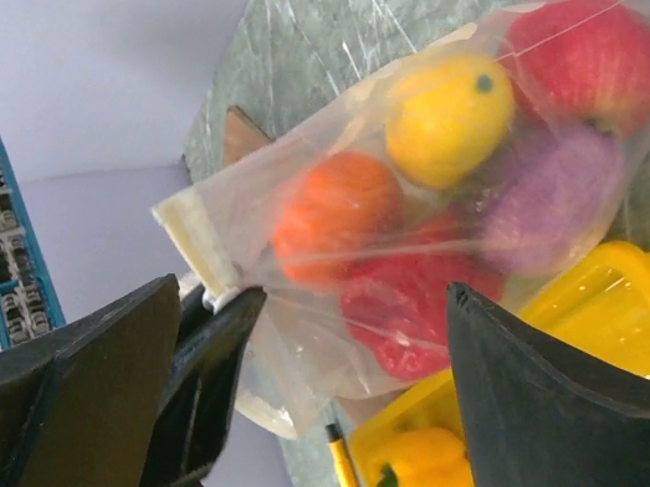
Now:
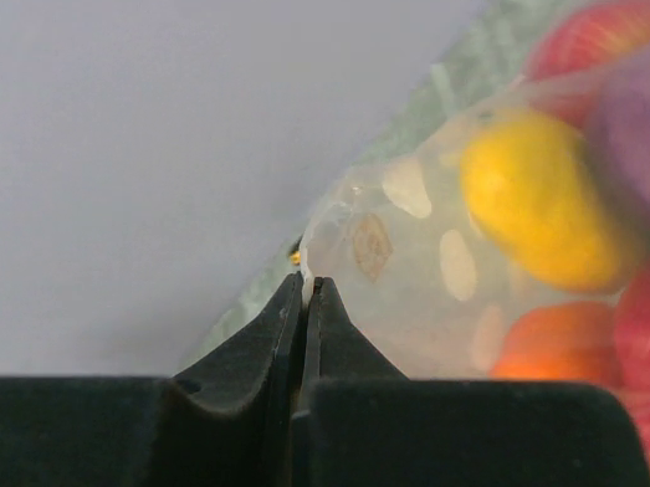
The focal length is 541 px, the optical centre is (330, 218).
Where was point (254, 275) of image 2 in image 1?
out of view
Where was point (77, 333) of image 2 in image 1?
[97, 7]
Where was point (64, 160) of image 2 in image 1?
out of view
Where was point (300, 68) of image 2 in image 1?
out of view
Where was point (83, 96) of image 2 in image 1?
out of view
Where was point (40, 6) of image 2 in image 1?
out of view
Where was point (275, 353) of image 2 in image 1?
on the gripper
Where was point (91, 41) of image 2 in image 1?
out of view
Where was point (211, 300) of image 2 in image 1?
out of view
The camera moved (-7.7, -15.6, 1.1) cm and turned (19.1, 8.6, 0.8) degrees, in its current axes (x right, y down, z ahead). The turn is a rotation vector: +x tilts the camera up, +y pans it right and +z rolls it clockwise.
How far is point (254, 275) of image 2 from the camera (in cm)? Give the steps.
Same point in image 1: out of view, so can't triangulate
Estimated depth ≈ 64.2 cm
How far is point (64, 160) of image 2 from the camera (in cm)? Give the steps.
Same point in image 1: out of view, so can't triangulate
Estimated depth ≈ 38.1 cm
